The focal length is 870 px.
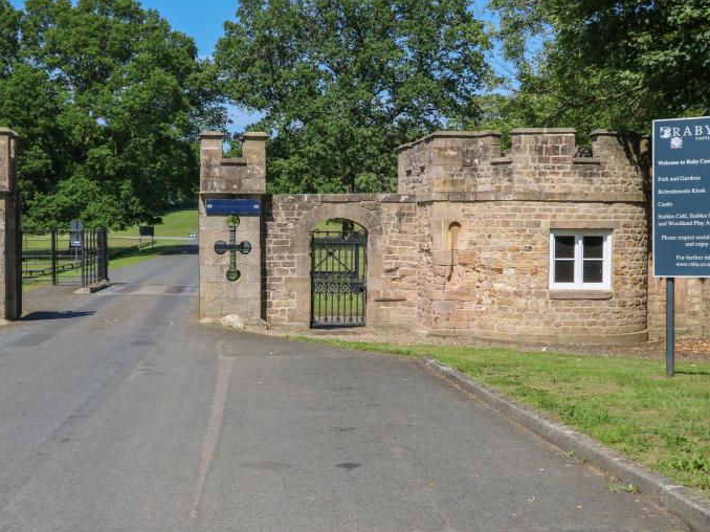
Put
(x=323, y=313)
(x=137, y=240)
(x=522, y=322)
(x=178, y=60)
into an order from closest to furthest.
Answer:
(x=522, y=322) → (x=323, y=313) → (x=178, y=60) → (x=137, y=240)

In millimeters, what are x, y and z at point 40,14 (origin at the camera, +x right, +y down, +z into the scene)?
(-17429, -13948, 48179)

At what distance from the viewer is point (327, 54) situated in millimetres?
39619

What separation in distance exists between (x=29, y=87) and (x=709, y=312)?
36208 millimetres

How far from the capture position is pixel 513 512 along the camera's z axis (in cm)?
584

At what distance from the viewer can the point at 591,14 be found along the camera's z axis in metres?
17.1

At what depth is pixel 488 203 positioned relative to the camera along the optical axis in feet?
58.3

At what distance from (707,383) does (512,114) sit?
18145mm

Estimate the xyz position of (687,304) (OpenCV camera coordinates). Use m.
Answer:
(7.27, 0.84, 19.02)

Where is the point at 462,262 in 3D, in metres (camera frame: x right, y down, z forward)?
(2.22, -0.08, 18.00)

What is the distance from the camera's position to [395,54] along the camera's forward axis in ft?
128

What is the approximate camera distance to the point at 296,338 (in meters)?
16.4

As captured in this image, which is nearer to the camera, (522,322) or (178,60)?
(522,322)

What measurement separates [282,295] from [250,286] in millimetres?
889

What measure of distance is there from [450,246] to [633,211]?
384 centimetres

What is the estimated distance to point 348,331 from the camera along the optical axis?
19032 mm

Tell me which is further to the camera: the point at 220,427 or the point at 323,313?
the point at 323,313

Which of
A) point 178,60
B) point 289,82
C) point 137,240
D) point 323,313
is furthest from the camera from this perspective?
point 137,240

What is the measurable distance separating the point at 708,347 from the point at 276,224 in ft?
30.9

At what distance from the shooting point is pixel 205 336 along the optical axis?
1650cm

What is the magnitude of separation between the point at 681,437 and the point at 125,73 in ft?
143

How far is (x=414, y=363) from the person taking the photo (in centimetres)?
1333

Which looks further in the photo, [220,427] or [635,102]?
[635,102]
